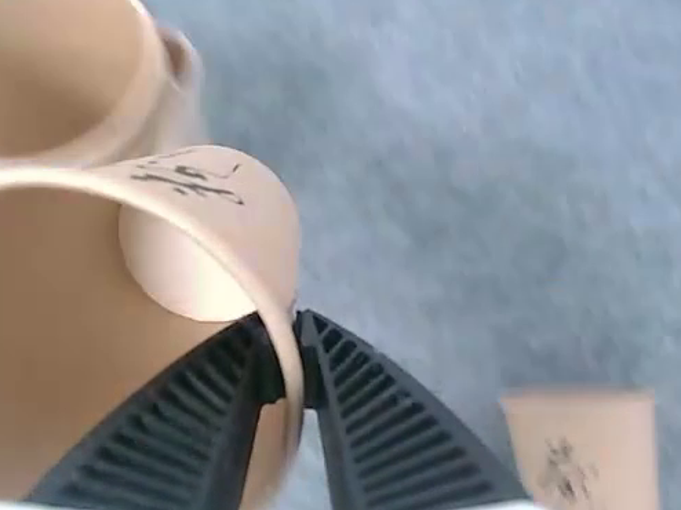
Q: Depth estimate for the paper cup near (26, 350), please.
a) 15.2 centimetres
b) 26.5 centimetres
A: a
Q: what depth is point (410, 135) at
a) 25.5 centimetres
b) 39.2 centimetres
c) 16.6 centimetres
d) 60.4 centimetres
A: b
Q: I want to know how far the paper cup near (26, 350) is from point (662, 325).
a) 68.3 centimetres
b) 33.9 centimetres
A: b
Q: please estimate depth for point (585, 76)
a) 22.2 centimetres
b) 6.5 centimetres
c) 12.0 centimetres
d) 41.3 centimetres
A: d
